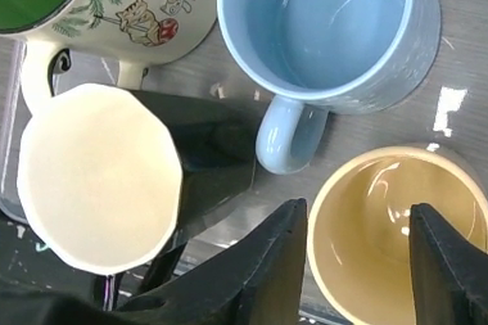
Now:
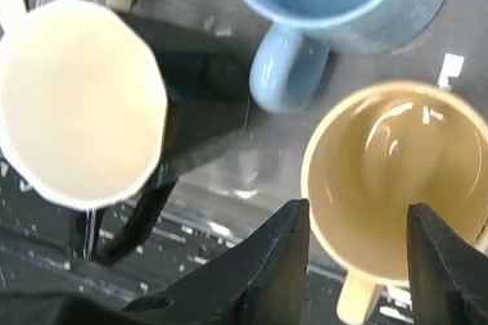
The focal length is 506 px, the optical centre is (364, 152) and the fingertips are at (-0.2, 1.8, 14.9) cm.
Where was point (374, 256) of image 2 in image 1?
[378, 308]
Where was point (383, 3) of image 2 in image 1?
[378, 72]
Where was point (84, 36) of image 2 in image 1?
[102, 115]
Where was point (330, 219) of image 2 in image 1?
[336, 274]
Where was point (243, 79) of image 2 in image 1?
[249, 141]
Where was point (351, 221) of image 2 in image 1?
[356, 277]
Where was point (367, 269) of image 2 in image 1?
[373, 322]
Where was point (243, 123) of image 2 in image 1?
[250, 184]
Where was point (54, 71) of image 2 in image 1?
[76, 146]
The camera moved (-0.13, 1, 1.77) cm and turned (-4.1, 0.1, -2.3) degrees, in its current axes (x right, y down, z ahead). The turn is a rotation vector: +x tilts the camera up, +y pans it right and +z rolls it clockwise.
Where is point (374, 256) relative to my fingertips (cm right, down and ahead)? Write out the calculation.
In image 1: (378, 308)
Lens distortion: small
Corrected for the turn = (378, 308) rotated by (4.1, -0.1, 2.3) degrees = (371, 270)
Shift in y = 270 - 256 = 14 px
Pixels from centre = 270 - 152 = 118 px
Depth = (focal length * move down - pixels from centre * move ahead) / shift = (506 * 1 - 118 * 1.77) / 14 = (506 - 208.86) / 14 = 297.14 / 14 = 21.2 cm
Right of the camera = (x - centre x) * depth / focal length = (374 - 364) * 21.2 / 506 = 0.4 cm
Down from the camera = (y - centre y) * depth / focal length = (256 - 152) * 21.2 / 506 = 4.4 cm
Offset = (right, down, depth) - fingertips = (0.4, 4.4, 21.2) - (-0.2, 1.8, 14.9) = (0.6, 2.6, 6.3) cm
Would closing now pinch that exact spot? no
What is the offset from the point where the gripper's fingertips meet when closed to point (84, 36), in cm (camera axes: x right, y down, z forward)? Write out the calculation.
In image 1: (102, 115)
Lens distortion: small
Corrected for the turn = (102, 115) rotated by (4.1, -0.1, 2.3) degrees = (101, 68)
Shift in y = 68 - 36 = 32 px
Pixels from centre = 68 - 152 = -84 px
Depth = (focal length * move down - pixels from centre * move ahead) / shift = (506 * 1 - (-84) * 1.77) / 32 = (506 - (-148.68)) / 32 = 654.68 / 32 = 20.5 cm
Right of the camera ~ -11.5 cm
Down from the camera ~ -4.7 cm
Offset = (right, down, depth) - fingertips = (-11.5, -4.7, 20.5) - (-0.2, 1.8, 14.9) = (-11.3, -6.5, 5.6) cm
Would closing now pinch that exact spot? no
